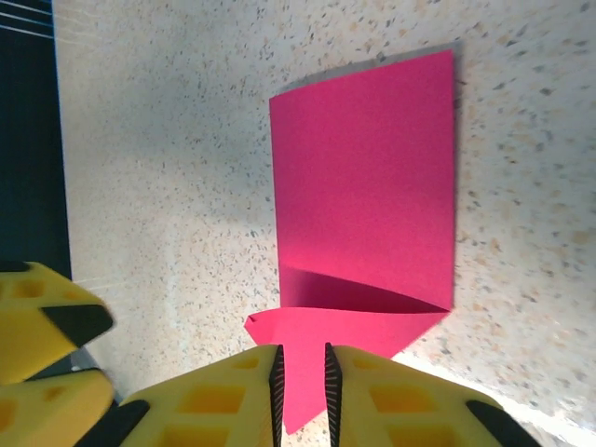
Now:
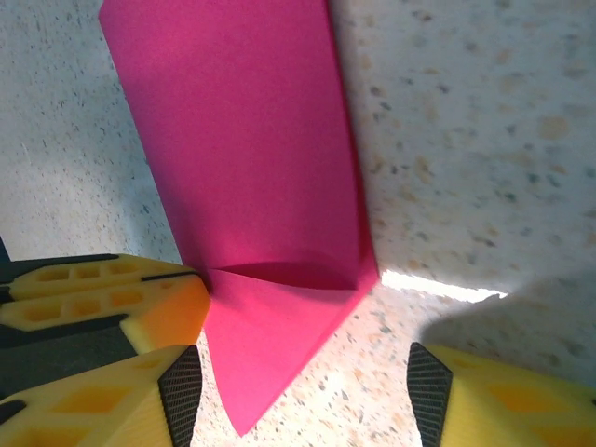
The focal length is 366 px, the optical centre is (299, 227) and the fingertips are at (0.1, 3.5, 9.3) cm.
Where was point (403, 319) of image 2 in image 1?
[461, 345]
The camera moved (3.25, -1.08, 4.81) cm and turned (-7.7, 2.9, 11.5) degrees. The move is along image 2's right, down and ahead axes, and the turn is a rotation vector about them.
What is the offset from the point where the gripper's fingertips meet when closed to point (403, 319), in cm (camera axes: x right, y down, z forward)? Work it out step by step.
Same point in image 1: (461, 345)
Lens distortion: small
Corrected for the turn = (461, 345) rotated by (7.7, -2.9, -11.5) degrees = (450, 260)
Parallax in y = 260 - 319 = -59 px
Pixels from centre = 260 - 227 = 33 px
Depth = (focal length × move down - pixels from centre × move ahead) / parallax = (366 × (-1.08) - 33 × 4.81) / (-59) = (-395.28 - 158.73) / (-59) = -554.01 / (-59) = 9.4 cm
Right of the camera = (x - centre x) × depth / focal length = (403 - 299) × 9.4 / 366 = 2.7 cm
Down from the camera = (y - centre y) × depth / focal length = (319 - 227) × 9.4 / 366 = 2.4 cm
From the fingertips = (right, down, depth) - fingertips = (2.7, 2.4, 9.4) - (0.1, 3.5, 9.3) = (2.6, -1.1, 0.1) cm
Between the fingers? maybe
